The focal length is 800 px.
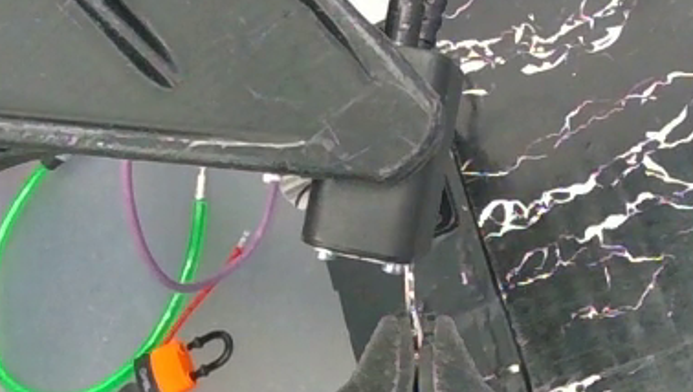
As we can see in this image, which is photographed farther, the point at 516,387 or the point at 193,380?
the point at 193,380

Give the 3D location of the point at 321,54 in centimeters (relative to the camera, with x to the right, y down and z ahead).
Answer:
(-0.3, -1.9, 10.6)

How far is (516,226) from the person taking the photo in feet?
1.842

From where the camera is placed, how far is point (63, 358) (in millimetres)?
743

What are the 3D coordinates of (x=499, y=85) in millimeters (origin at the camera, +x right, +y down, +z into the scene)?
(118, -85, 604)

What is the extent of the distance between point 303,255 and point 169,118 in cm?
54.0

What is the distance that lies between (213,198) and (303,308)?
5.63 inches

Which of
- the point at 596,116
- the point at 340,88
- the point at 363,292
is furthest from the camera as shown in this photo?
the point at 363,292

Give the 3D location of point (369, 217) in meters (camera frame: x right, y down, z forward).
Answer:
(0.004, 0.003, 0.112)

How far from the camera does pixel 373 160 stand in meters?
0.106

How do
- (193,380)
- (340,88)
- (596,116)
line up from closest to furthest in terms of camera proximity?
(340,88)
(596,116)
(193,380)

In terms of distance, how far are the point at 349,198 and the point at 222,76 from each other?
0.024m

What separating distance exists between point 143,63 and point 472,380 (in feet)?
0.199

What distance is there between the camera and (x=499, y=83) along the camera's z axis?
1.983 feet

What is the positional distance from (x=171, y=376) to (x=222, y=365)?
0.140ft

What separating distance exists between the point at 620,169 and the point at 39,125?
0.486 m

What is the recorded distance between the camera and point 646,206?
51.8cm

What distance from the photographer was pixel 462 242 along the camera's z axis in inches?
22.84

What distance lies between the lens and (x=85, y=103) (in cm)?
11.0

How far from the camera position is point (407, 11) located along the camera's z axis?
11.4cm

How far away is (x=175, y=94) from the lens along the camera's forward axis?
0.109 meters

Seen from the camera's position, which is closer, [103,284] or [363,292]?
[363,292]

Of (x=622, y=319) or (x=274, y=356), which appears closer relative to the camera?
(x=622, y=319)
